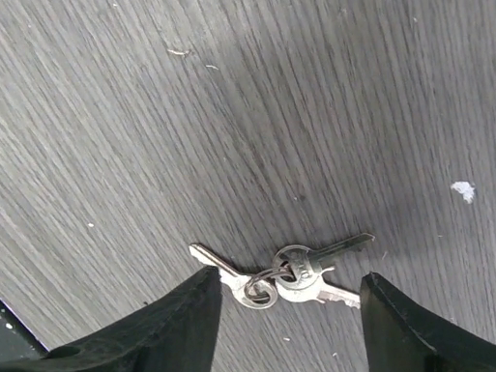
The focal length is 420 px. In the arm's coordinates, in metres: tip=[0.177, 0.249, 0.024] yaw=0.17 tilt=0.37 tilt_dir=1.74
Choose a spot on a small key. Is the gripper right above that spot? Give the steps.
Small key: pixel (234, 279)
Spot straight below the gripper: (290, 257)
Offset right in the image ~ -0.022 m
Offset up in the image ~ -0.011 m
Image right, in the arm's axes = (cos(yaw), sin(yaw)) = (cos(0.17), sin(0.17)) = (0.986, 0.169)
Image up, in the arm's axes = (-sin(yaw), cos(yaw)) = (-0.169, 0.986)
Move = offset right * image right + offset up * image up = -0.022 * (0.986, 0.169) + (-0.011) * (-0.169, 0.986) = (-0.020, -0.015) m
New position = tip + move = (0.177, 0.249) + (-0.020, -0.015) = (0.157, 0.234) m
Distance to move = sqrt((-0.020)**2 + (-0.015)**2) = 0.025 m
Lined up (within 0.02 m)? 0.025 >= 0.02, so no
